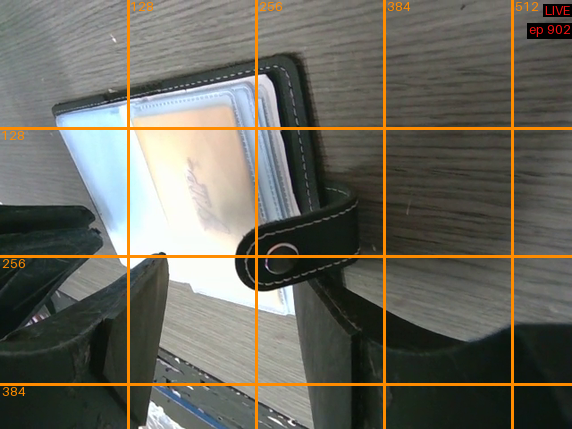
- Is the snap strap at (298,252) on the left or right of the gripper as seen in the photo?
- Right.
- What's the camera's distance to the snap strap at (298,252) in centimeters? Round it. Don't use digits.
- Ten centimetres.
